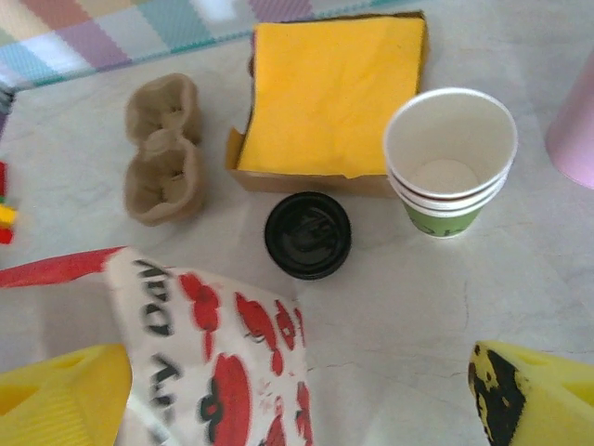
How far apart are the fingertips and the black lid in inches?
approximately 11.9 in
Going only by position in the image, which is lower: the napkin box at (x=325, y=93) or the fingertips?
the fingertips
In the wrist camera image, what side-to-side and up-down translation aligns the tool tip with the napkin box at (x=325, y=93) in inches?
right by 1.4 in and up by 0.8 in
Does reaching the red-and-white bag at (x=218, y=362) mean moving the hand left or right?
left
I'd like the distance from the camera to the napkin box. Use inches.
approximately 17.1 in
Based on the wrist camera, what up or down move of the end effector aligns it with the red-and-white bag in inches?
down by 3.5 in
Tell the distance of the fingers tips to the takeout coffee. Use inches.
approximately 11.7 in
